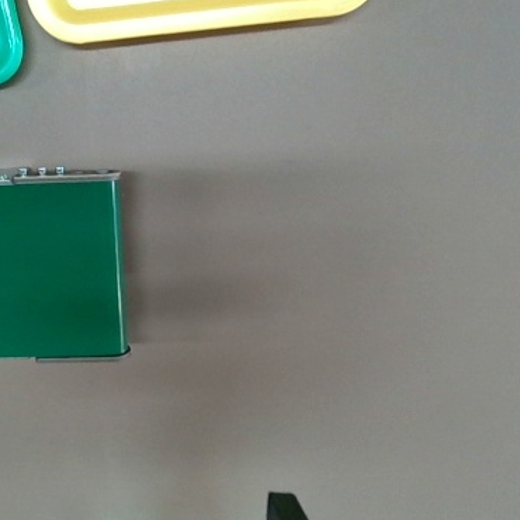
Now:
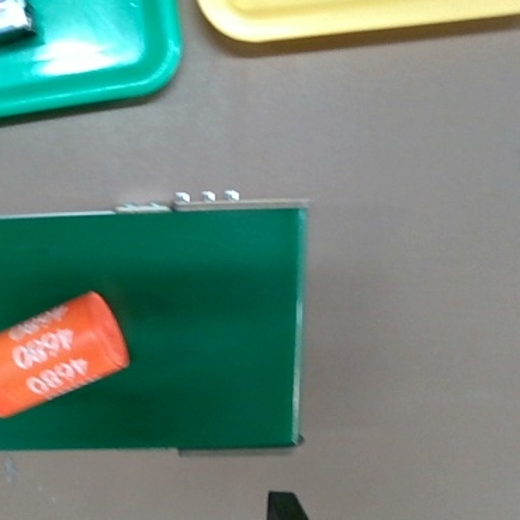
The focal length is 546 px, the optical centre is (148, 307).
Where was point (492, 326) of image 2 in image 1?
[291, 264]
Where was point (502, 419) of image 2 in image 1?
[303, 334]
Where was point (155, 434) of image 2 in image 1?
[17, 347]
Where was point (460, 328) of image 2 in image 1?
[266, 265]
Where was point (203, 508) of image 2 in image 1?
[78, 400]
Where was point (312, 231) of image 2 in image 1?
[146, 189]
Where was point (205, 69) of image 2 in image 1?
[52, 59]
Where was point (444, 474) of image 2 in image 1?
[261, 375]
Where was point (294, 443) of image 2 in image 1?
[123, 353]
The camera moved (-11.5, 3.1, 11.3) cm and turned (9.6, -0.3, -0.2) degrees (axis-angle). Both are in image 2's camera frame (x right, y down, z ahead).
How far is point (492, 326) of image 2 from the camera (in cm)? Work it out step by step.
Match in image 1: (291, 264)
Lens distortion: small
Corrected for the turn = (291, 264) rotated by (-9.6, 0.3, 0.2) degrees = (294, 356)
Disparity in x = 294 - 492 = -198 px
Pixels from centre = 294 - 148 = 146 px
Depth = (focal length * move right - pixels from centre * move ahead) / disparity = (546 * (-11.5) - 146 * 11.3) / (-198) = (-6279 - 1649.8) / (-198) = -7928.8 / (-198) = 40.0 cm
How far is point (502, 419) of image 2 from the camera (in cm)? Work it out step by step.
Match in image 1: (303, 334)
Lens distortion: small
Corrected for the turn = (303, 334) rotated by (-9.6, 0.3, 0.2) degrees = (309, 428)
Disparity in x = 309 - 502 = -193 px
Pixels from centre = 309 - 148 = 161 px
Depth = (focal length * move right - pixels from centre * move ahead) / disparity = (546 * (-11.5) - 161 * 11.3) / (-193) = (-6279 - 1819.3) / (-193) = -8098.3 / (-193) = 42.0 cm
